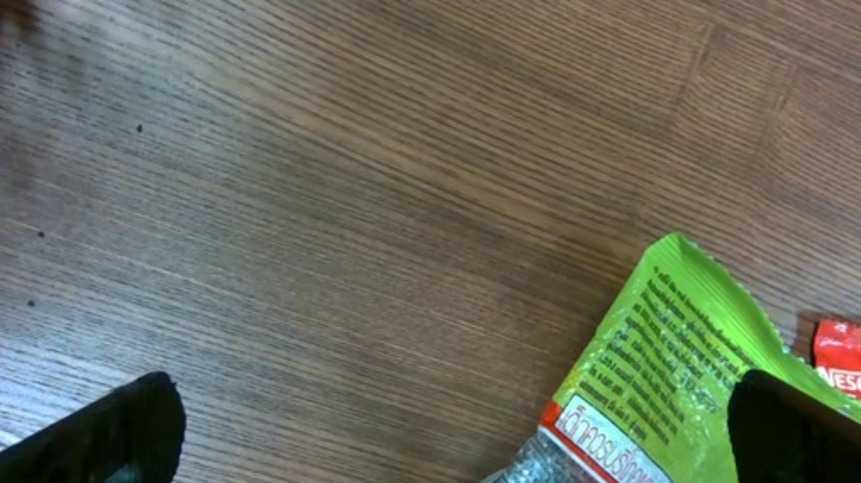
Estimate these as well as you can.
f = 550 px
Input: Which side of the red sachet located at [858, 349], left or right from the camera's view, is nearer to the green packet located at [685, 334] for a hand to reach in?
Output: Left
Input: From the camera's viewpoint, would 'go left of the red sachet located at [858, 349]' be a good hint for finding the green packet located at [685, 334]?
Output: Yes
